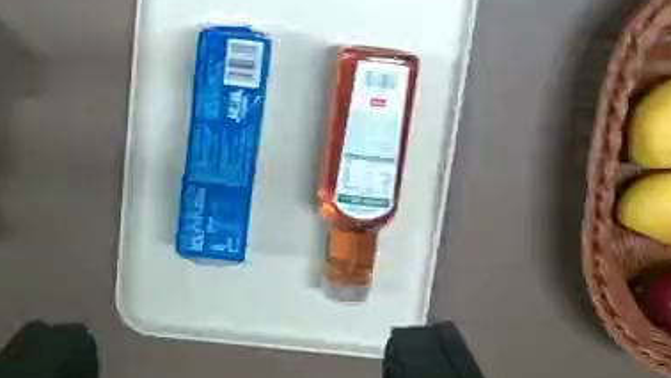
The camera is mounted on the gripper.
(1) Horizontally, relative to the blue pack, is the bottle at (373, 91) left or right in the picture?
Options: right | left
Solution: right
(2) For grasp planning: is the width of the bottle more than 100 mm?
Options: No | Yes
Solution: No
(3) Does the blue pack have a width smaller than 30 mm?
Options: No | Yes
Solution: No
